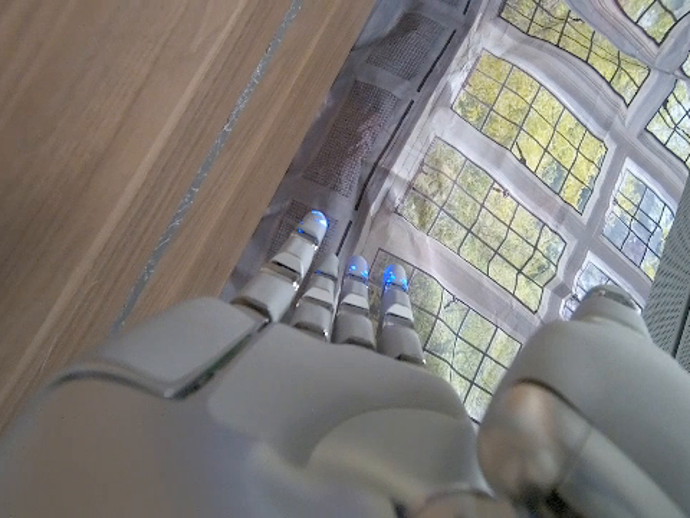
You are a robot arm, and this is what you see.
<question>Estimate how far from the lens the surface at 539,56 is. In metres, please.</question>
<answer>0.626 m</answer>
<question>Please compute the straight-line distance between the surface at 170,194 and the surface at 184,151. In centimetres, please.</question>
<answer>3.9 cm</answer>
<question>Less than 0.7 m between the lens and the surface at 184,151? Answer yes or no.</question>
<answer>yes</answer>
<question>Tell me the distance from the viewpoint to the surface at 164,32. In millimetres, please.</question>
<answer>224 mm</answer>
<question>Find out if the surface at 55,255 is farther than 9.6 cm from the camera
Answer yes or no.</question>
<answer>yes</answer>
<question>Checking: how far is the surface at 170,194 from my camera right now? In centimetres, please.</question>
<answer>31.2 cm</answer>
